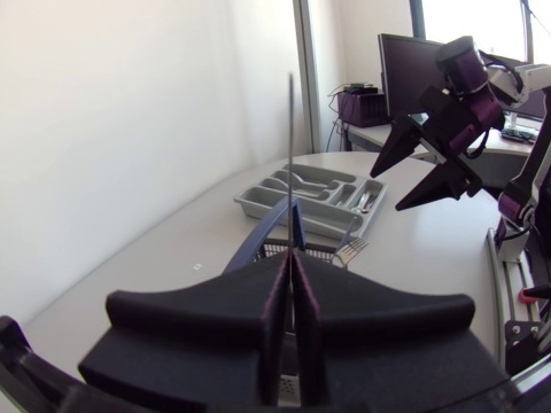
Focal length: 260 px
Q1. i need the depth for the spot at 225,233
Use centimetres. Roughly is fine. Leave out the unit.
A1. 67

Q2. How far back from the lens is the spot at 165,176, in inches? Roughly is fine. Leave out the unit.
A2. 30

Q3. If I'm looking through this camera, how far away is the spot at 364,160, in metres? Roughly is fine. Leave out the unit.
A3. 0.99

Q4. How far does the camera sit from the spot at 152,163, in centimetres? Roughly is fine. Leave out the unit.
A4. 72

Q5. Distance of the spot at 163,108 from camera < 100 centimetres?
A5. yes

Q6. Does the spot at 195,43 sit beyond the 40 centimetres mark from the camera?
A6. yes

